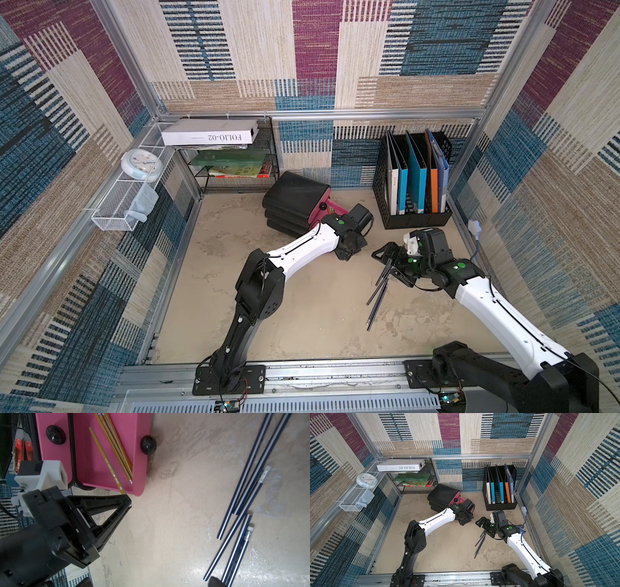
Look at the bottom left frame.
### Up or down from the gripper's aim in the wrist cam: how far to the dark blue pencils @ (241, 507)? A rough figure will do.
21 mm up.

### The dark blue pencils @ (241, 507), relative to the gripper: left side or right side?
Right.

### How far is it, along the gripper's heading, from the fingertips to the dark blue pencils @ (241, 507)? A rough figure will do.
About 102 mm.

